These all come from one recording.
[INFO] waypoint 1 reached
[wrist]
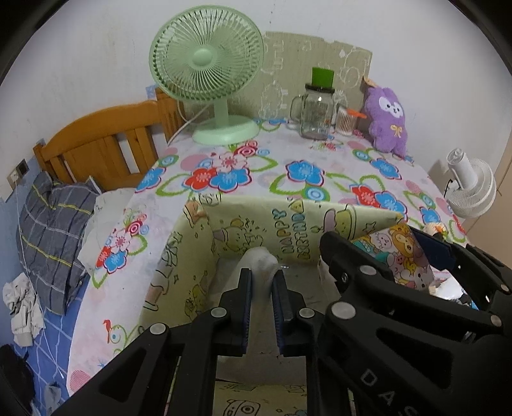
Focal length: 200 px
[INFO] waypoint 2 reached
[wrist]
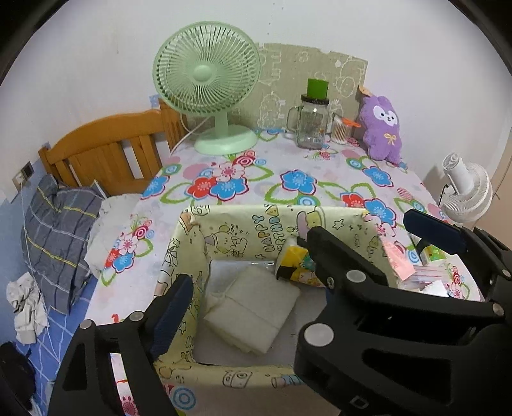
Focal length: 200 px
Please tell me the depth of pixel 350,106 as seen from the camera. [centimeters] Around 49.1 cm.
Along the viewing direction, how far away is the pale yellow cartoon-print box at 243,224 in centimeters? Around 19.6 cm.
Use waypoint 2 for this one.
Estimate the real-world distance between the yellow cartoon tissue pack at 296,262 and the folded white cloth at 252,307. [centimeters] Around 6.3 cm.
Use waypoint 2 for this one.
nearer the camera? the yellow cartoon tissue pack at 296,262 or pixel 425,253 The yellow cartoon tissue pack at 296,262.
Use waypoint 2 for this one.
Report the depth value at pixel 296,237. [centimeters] Around 20.3 cm.
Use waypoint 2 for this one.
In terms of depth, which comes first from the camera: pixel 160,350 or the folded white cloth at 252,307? Pixel 160,350.
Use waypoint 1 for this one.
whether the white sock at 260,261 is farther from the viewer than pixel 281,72 No.
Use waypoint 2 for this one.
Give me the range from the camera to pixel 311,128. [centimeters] Around 43.1 cm.
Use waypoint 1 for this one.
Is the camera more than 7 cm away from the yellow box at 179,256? Yes.
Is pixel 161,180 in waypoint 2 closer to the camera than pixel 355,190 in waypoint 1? No.
